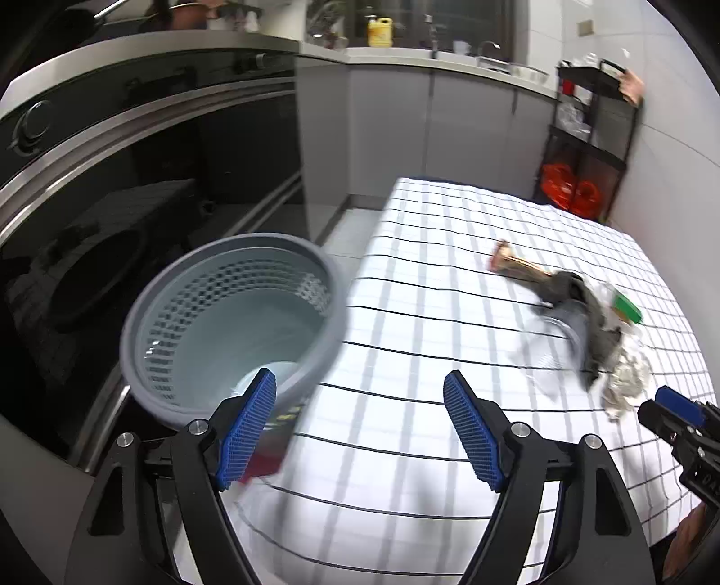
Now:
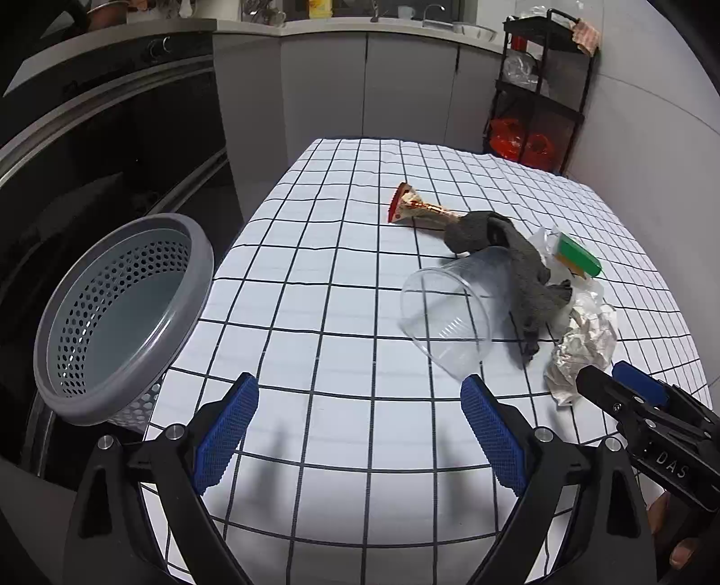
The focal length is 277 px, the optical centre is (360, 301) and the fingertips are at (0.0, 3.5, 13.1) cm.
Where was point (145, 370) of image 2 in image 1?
[306, 385]
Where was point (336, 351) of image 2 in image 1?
[468, 374]
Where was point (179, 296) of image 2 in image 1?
[333, 321]
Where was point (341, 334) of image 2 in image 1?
[469, 361]
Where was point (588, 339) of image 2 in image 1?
[634, 369]
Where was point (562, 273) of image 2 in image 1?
[613, 320]
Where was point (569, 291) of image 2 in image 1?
[619, 335]
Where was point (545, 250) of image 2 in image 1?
[603, 302]
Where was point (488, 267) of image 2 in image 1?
[569, 316]
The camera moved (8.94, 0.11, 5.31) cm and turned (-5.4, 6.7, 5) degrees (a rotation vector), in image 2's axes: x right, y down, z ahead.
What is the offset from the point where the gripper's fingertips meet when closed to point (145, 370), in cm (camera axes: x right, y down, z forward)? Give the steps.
Same point in image 1: (306, 385)
Lens distortion: too large to triangulate
Depth by eye ≈ 14.9 cm
Right of the camera ≈ -15.4 cm
Down from the camera ≈ 4.9 cm
From the fingertips = (right, down, depth) - fingertips = (-15.4, 4.9, 14.9) - (0.0, 3.5, 13.1) = (-15.4, 1.4, 1.8) cm
Is that point where the fingertips would close? no
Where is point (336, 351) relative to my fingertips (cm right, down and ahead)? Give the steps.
Same point in image 1: (468, 374)
Lens distortion: too large to triangulate
Depth by eye ≈ 18.8 cm
Right of the camera = (x - centre x) * depth / focal length = (336 - 360) * 18.8 / 277 = -1.6 cm
Down from the camera = (y - centre y) * depth / focal length = (351 - 301) * 18.8 / 277 = 3.4 cm
From the fingertips = (right, down, depth) - fingertips = (-1.6, 3.4, 18.8) - (0.0, 3.5, 13.1) = (-1.6, -0.1, 5.7) cm
Is that point where the fingertips would close? no
